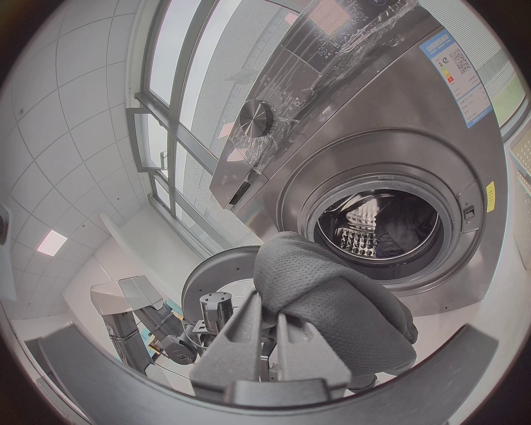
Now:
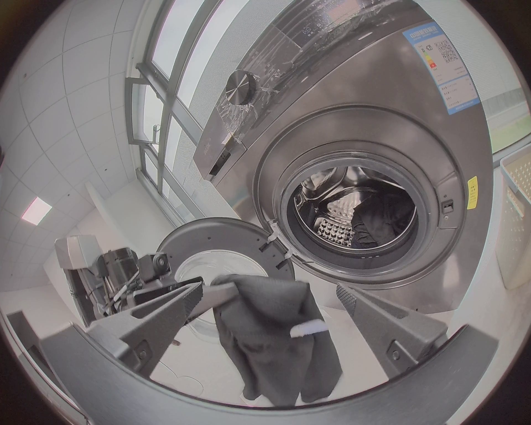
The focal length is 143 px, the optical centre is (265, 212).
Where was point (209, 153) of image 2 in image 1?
[227, 185]
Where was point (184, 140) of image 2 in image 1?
[190, 163]
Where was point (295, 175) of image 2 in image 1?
[320, 201]
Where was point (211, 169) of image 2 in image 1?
[231, 199]
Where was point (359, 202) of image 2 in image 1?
[379, 209]
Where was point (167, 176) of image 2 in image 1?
[179, 199]
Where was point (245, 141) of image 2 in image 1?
[266, 172]
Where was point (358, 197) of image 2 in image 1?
[376, 204]
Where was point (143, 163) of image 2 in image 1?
[154, 189]
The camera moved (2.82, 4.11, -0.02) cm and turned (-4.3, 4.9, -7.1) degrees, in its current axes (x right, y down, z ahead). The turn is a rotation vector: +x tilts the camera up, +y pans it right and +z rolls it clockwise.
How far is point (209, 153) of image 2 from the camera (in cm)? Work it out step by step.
In image 1: (227, 185)
Lens distortion: too large to triangulate
Depth by eye ≈ 33.4 cm
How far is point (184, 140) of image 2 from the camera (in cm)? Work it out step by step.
In image 1: (190, 163)
Lens distortion: too large to triangulate
Depth by eye ≈ 154.7 cm
